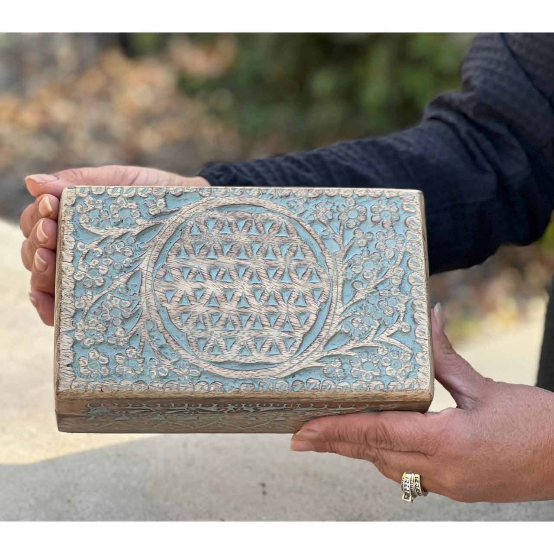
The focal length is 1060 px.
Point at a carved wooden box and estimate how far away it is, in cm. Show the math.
Position in the image: (237, 308)
Endpoints: (57, 317), (426, 297)
Size in pixels = √((426 - 57)² + (317 - 297)²) = 370 px
Real size ≈ 24.5 cm
Distance from the camera = focal length · real size / size in pixels = 1060 · 24.5 / 370 = 70.2 cm
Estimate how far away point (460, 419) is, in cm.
71.3
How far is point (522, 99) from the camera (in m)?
0.86
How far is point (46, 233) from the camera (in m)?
0.74
